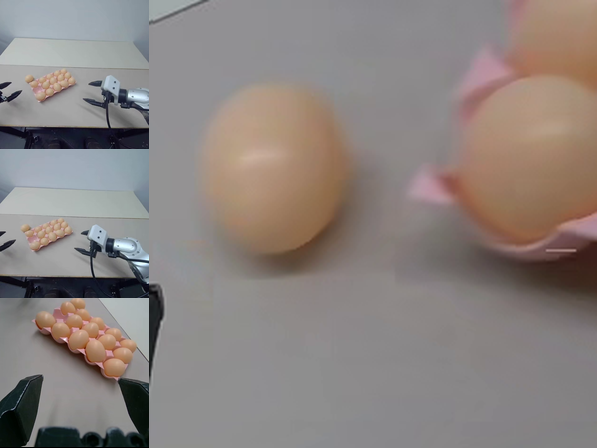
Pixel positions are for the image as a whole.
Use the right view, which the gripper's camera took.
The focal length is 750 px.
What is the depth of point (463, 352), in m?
0.162
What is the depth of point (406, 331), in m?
0.167
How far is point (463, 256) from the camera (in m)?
0.181
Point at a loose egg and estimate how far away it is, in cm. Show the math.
Position in the image: (274, 167)
Edge pixels: (237, 92), (311, 241)
Size in the image = √((311 − 237)² + (241 − 92)²) = 166 px
True size ≈ 4.0 cm
Distance from the camera = focal length × true size ÷ size in the image = 750 × 4.0 ÷ 166 = 18.1 cm
